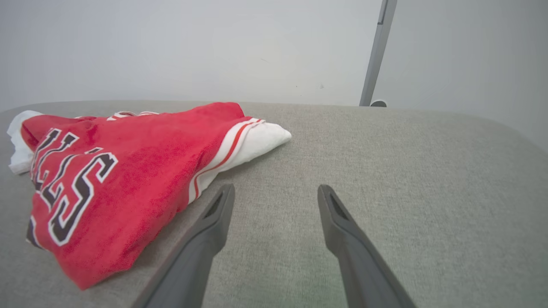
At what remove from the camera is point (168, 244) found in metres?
0.17

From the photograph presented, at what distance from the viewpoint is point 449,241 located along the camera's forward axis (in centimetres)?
16.7

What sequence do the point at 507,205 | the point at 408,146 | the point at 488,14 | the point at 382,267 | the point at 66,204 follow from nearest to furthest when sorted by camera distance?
the point at 382,267 < the point at 66,204 < the point at 507,205 < the point at 408,146 < the point at 488,14

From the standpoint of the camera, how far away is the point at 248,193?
207mm

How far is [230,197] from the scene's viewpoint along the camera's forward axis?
0.323 ft

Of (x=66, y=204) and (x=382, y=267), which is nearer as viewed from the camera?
(x=382, y=267)

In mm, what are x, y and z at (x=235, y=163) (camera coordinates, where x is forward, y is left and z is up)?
(207, 36, -10)

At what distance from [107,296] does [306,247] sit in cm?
15.0

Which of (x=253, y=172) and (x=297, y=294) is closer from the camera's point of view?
(x=297, y=294)

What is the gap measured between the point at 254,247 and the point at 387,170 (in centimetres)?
16.1

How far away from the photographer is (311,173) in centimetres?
22.5

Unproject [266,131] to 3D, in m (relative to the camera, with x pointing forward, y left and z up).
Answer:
(0.226, 0.006, 0.023)

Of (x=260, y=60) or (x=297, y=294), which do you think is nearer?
(x=297, y=294)

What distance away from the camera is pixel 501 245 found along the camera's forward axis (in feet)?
0.54

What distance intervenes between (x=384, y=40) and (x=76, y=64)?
824 millimetres

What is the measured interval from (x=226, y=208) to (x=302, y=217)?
0.11 meters

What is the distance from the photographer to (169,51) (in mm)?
536

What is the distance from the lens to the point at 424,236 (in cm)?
17.1

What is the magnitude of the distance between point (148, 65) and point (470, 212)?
0.70 m

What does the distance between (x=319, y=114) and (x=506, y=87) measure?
51.9 cm

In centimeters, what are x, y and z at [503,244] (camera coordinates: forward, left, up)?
(16.3, -19.0, -7.6)

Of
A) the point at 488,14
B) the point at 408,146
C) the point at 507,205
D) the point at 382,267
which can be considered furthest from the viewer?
the point at 488,14

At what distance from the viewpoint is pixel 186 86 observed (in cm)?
59.1
